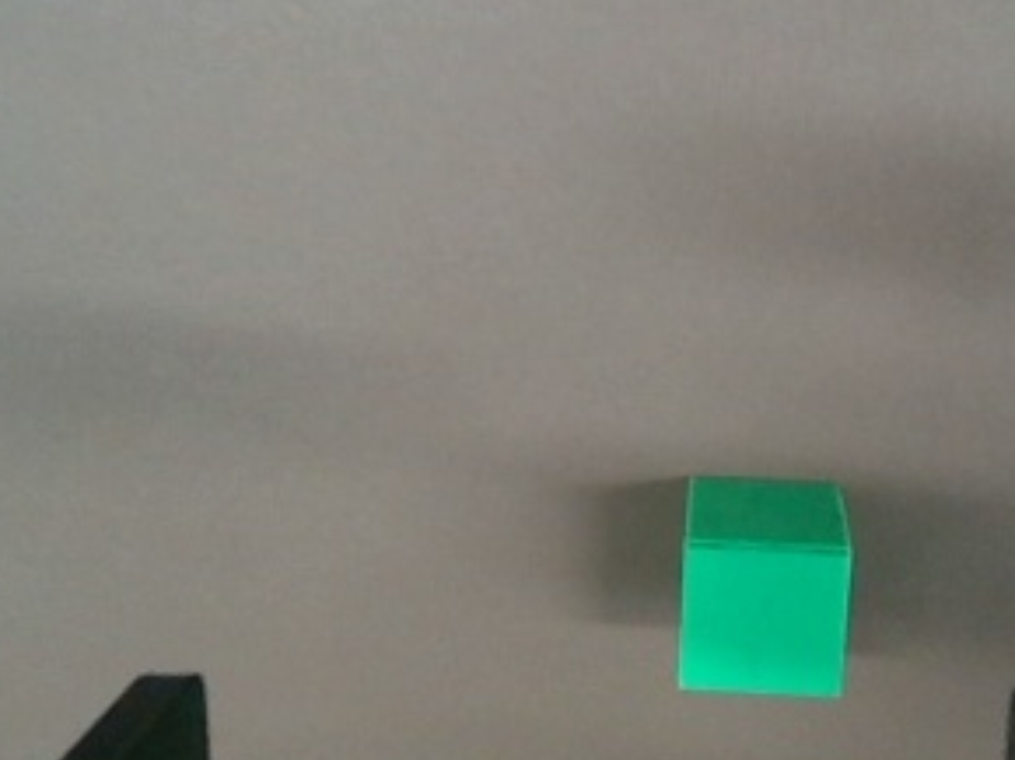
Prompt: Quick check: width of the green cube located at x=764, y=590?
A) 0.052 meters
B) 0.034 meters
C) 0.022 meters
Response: B

